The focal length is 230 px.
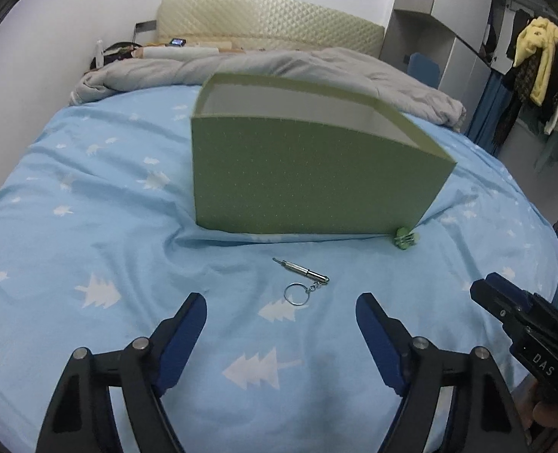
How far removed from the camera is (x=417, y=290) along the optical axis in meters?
0.19

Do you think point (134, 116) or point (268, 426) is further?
point (134, 116)

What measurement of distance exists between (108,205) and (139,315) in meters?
0.14

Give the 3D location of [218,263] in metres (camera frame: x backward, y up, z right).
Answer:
(-0.182, -0.030, -0.049)

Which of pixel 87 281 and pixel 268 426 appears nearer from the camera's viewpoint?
pixel 268 426

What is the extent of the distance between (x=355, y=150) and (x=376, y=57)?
2.06 metres

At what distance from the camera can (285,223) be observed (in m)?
0.21

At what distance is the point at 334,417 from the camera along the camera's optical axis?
0.364ft

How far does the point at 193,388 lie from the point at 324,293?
4.81 inches

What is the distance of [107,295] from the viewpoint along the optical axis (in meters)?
0.14

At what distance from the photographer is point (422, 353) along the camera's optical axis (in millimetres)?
61

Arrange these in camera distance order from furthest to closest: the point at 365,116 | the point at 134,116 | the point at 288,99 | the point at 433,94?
the point at 433,94
the point at 134,116
the point at 365,116
the point at 288,99

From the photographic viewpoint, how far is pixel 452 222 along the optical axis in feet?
0.90

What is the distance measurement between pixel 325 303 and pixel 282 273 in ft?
0.14

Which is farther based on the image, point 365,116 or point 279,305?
point 365,116

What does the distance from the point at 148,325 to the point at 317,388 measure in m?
0.12

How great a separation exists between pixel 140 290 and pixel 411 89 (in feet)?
3.84

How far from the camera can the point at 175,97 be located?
1.516 ft

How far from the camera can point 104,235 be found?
180 mm

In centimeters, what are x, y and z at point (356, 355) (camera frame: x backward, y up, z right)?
(-14.4, -9.3, 5.6)

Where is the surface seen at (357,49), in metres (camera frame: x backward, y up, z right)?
(-1.418, 1.440, 0.627)

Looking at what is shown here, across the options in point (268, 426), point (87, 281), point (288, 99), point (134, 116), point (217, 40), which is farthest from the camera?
point (217, 40)

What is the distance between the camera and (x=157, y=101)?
0.44 meters
